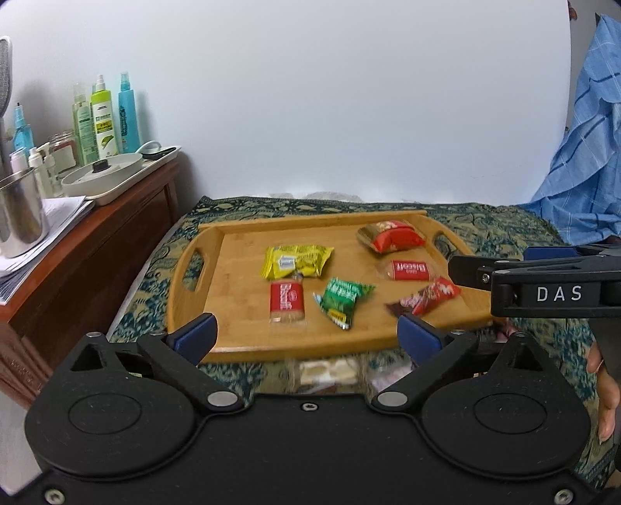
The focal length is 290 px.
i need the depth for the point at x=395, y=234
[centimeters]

37.1 cm

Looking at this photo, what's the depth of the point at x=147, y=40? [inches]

18.0 in

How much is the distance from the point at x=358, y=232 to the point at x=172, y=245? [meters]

0.304 m

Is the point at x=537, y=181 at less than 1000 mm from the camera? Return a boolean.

True

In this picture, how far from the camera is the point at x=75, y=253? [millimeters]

256 mm

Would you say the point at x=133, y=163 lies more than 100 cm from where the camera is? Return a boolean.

False

